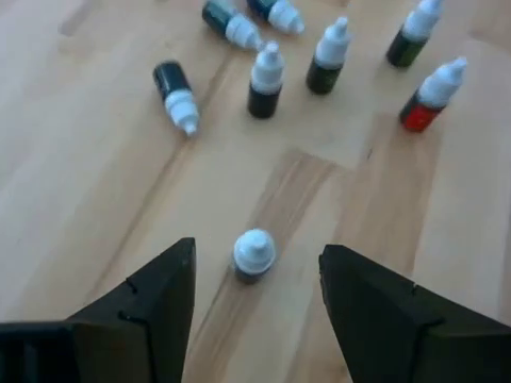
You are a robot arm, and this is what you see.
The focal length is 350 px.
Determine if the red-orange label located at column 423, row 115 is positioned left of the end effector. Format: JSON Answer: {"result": false}
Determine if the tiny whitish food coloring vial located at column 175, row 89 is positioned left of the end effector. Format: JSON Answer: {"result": true}
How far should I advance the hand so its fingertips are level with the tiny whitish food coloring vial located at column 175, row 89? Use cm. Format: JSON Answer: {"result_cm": 10.7}
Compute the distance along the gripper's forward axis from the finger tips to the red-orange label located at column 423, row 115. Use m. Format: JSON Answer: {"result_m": 0.104}
